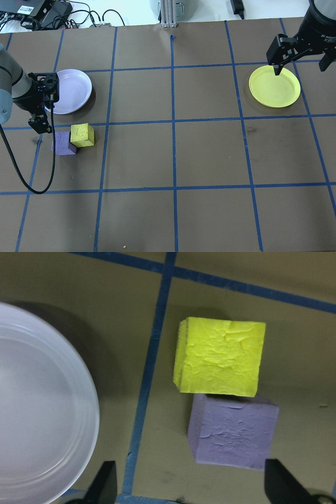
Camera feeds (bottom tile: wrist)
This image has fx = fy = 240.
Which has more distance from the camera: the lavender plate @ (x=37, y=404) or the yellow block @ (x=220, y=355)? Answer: the lavender plate
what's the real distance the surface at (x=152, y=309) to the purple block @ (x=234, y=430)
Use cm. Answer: 13.6 cm
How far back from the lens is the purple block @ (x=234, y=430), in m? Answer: 0.198 m
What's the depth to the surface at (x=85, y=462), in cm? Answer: 22.3 cm
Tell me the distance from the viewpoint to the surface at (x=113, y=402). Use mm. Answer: 245 mm
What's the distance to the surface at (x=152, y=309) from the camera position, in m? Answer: 0.236 m
